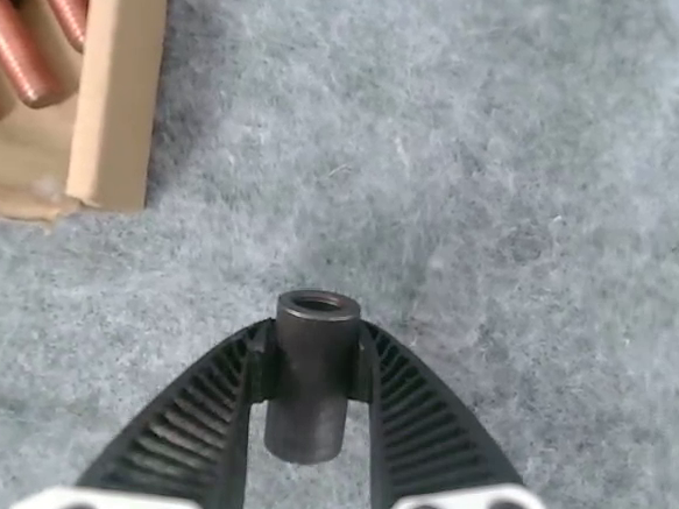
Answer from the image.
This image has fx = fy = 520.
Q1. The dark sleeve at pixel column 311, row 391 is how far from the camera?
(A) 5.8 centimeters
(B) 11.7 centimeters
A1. B

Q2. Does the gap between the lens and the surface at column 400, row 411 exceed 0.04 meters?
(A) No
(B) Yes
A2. B

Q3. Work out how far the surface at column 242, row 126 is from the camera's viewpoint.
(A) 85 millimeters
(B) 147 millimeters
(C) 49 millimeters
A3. B

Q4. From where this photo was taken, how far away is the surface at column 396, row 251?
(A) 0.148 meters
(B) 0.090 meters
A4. A

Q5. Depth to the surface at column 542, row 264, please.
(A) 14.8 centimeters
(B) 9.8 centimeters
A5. A

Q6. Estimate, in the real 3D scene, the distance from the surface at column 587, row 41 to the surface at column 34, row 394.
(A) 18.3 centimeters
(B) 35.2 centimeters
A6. A

